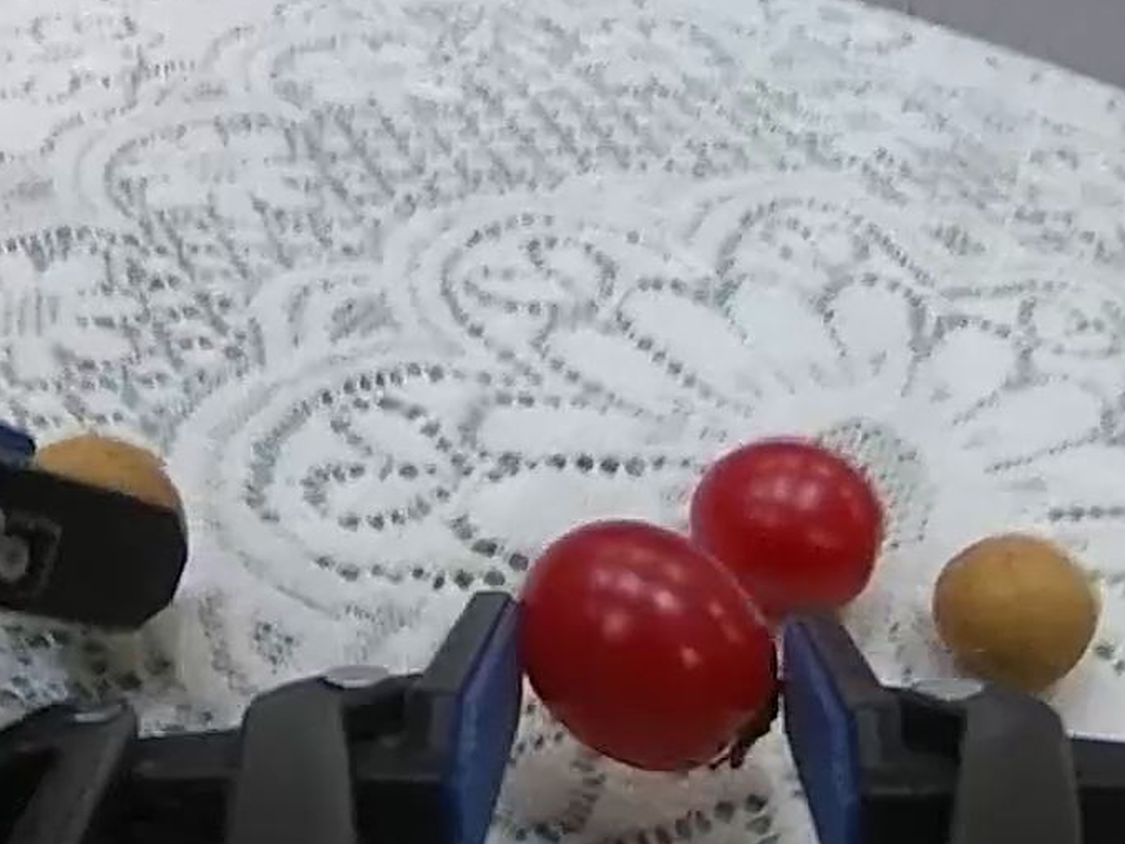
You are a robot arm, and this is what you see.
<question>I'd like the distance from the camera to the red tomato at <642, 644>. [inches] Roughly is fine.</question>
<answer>5</answer>
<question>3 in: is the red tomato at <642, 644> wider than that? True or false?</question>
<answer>False.</answer>
